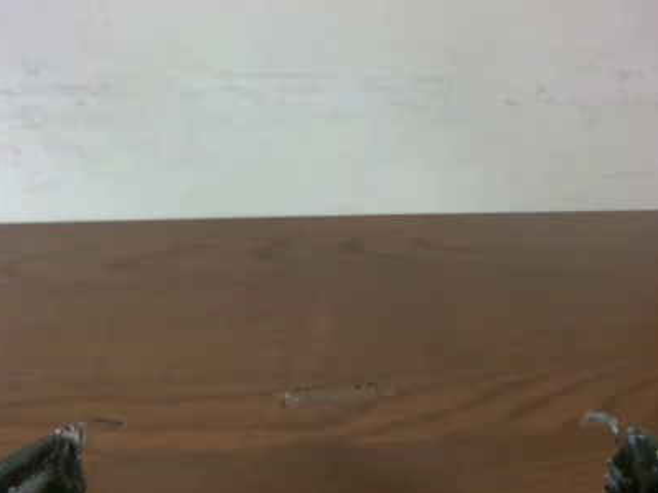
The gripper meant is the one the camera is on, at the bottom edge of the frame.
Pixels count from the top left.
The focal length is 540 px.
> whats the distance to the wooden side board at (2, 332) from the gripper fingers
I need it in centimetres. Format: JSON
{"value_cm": 41.9}
